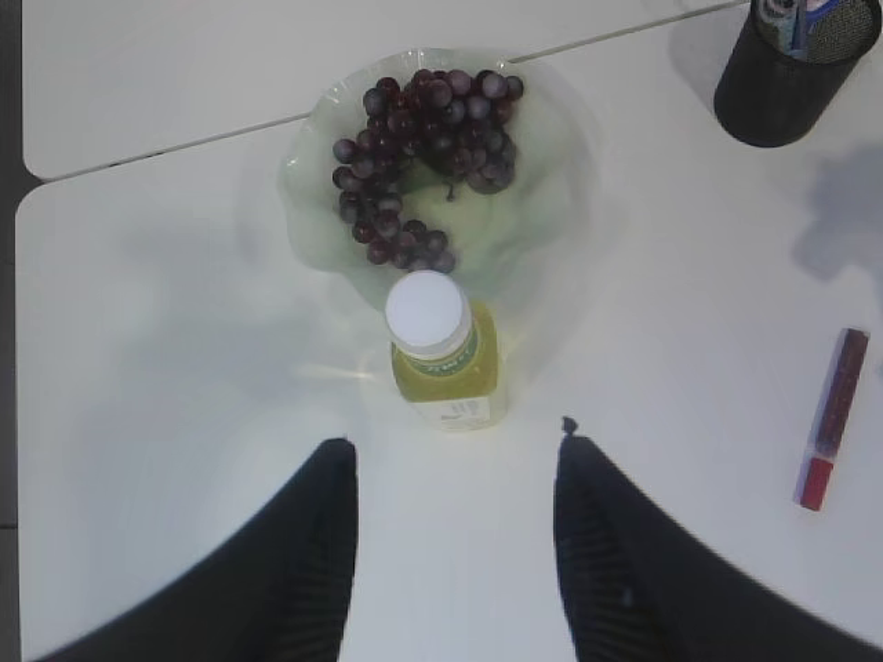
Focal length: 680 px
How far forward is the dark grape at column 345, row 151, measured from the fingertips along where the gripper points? Roughly 0.427 meters
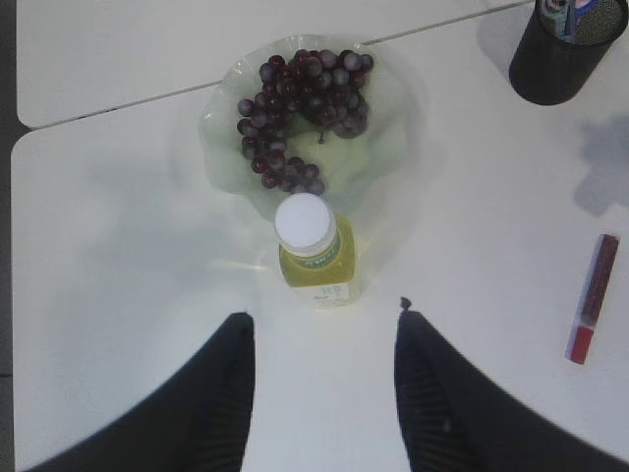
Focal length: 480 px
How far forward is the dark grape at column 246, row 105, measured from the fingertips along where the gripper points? Roughly 0.427 meters
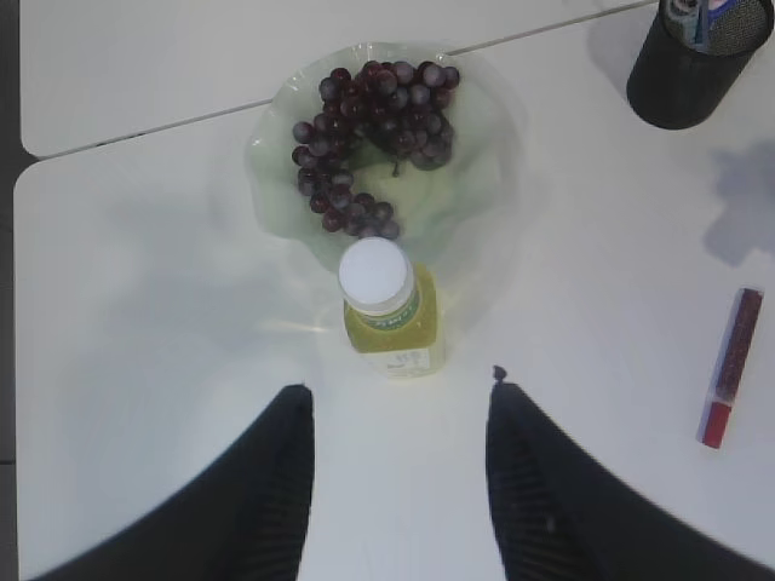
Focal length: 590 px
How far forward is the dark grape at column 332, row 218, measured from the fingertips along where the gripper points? Roughly 0.409 meters
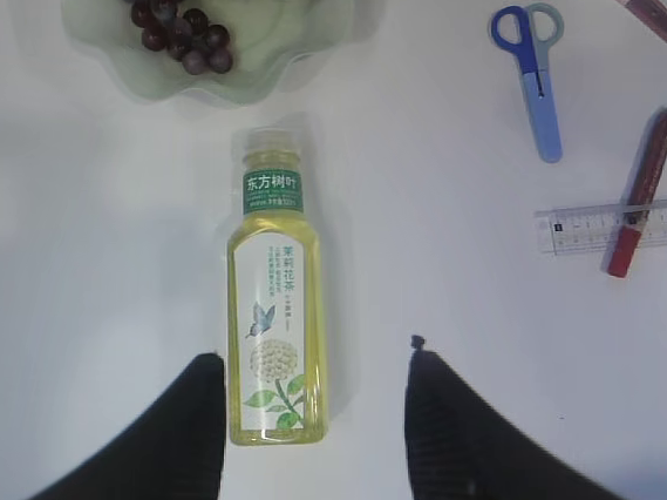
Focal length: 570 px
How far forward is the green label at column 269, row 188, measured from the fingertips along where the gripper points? Roughly 0.267 meters
